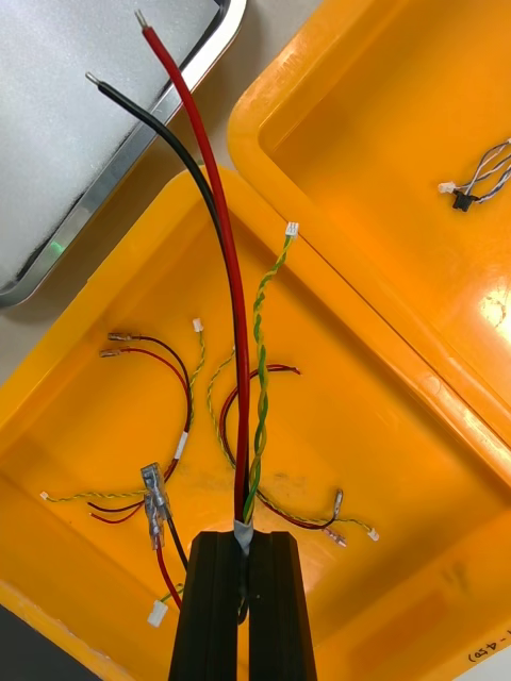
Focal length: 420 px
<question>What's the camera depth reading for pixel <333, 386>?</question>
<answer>Approx. 29.4 centimeters.</answer>
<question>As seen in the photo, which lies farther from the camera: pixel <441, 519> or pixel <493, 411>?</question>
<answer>Pixel <441, 519>.</answer>
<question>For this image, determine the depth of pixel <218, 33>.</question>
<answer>Approx. 21.5 centimeters.</answer>
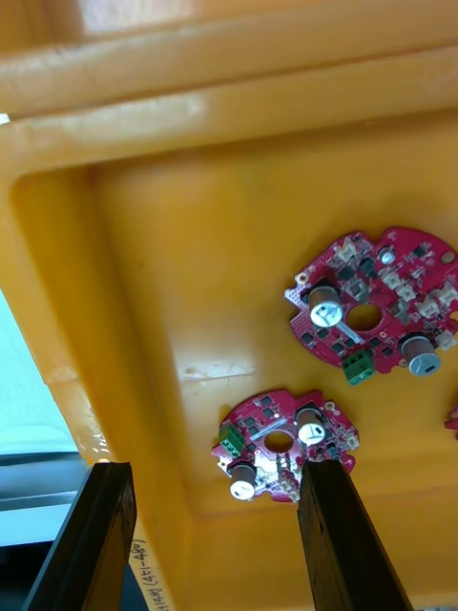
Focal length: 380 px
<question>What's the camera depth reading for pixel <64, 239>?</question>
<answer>Approx. 15.3 centimeters.</answer>
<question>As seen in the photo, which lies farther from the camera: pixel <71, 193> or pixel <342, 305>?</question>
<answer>Pixel <342, 305>.</answer>
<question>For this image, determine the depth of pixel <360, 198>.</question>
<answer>Approx. 18.0 centimeters.</answer>
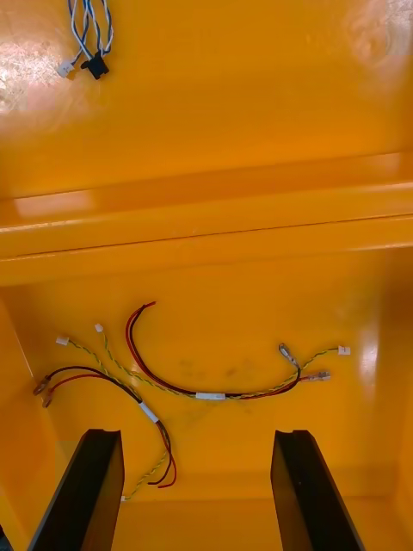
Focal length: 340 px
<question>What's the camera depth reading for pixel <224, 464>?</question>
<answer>Approx. 30.6 centimeters.</answer>
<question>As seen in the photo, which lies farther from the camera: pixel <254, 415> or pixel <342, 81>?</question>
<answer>Pixel <254, 415>.</answer>
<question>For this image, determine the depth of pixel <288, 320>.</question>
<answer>Approx. 24.2 centimeters.</answer>
